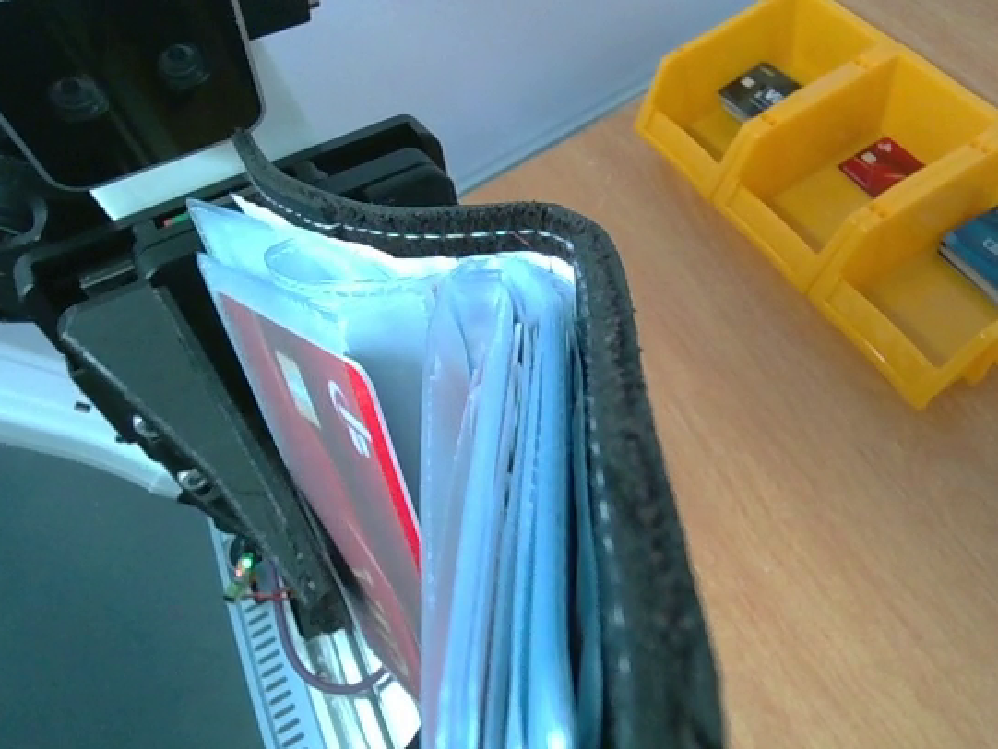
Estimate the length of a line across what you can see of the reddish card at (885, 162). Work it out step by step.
Actual span ≈ 5.0 cm
Endpoints: (856, 182), (904, 151)
Span in pixels = √((904 - 856)² + (182 - 151)²) = 57 px
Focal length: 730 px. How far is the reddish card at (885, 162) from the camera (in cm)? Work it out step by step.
Distance from the camera = focal length × actual span / span in pixels = 730 × 5.0 / 57 = 64.0 cm
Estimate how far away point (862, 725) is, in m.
0.44
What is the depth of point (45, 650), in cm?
59.6
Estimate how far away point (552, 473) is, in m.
0.07
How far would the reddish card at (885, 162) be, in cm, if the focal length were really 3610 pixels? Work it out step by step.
Distance from the camera = focal length × actual span / span in pixels = 3610 × 5.0 / 57 = 316.7 cm
